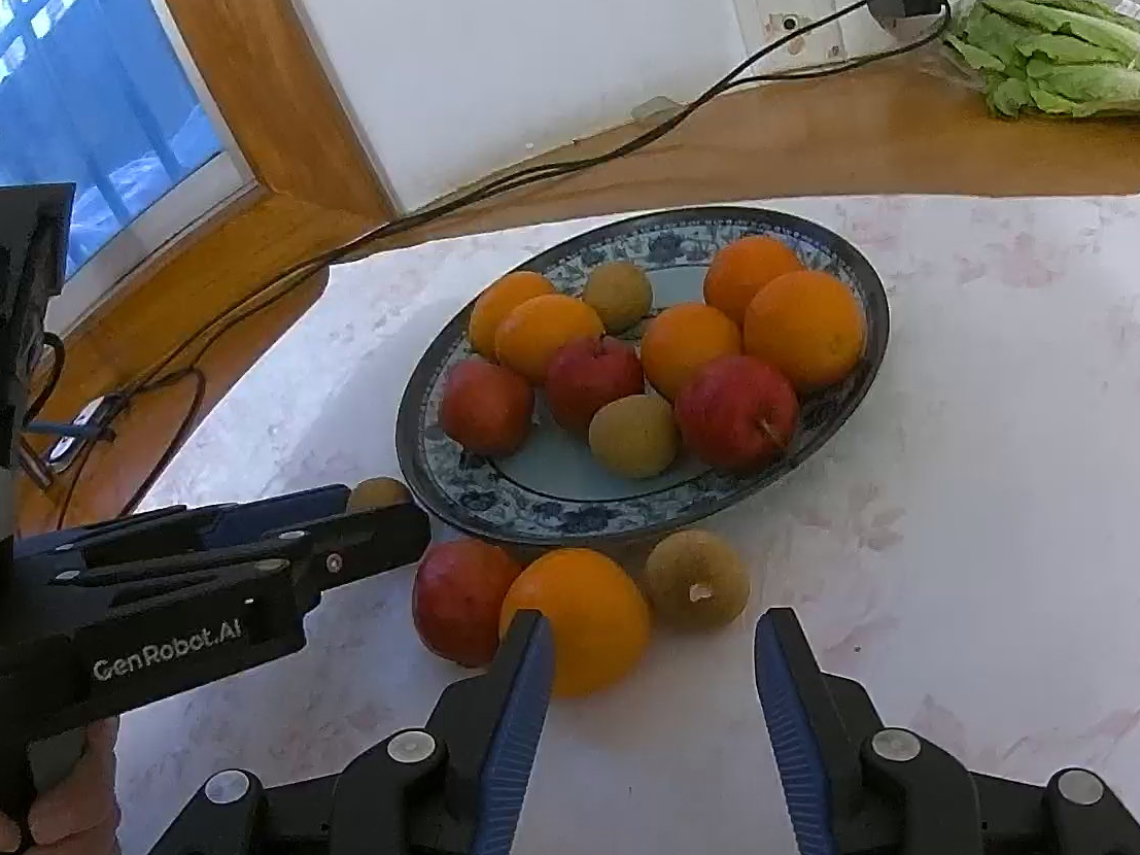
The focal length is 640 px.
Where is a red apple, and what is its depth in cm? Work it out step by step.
Position in the image: (739, 406)
Opposite edges: (697, 372), (779, 455)
Size in pixels = √((779 - 697)² + (455 - 372)²) = 117 px
Physical size ≈ 3.0 cm
Depth = focal length × physical size / size in pixels = 640 × 3.0 / 117 = 16.4 cm
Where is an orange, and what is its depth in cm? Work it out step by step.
Position in the image: (596, 610)
Opposite edges: (531, 563), (624, 674)
Size in pixels = √((624 - 531)² + (674 - 563)²) = 145 px
Physical size ≈ 3.3 cm
Depth = focal length × physical size / size in pixels = 640 × 3.3 / 145 = 14.6 cm
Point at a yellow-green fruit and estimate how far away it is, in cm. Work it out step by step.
Position in the image: (631, 434)
Opposite edges: (632, 396), (632, 478)
Size in pixels = 478 - 396 = 82 px
Physical size ≈ 2.3 cm
Depth = focal length × physical size / size in pixels = 640 × 2.3 / 82 = 18.0 cm
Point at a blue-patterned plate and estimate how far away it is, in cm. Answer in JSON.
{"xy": [545, 493], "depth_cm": 19.3}
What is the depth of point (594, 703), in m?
0.148
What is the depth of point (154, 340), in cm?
48.5
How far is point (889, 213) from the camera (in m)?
0.258
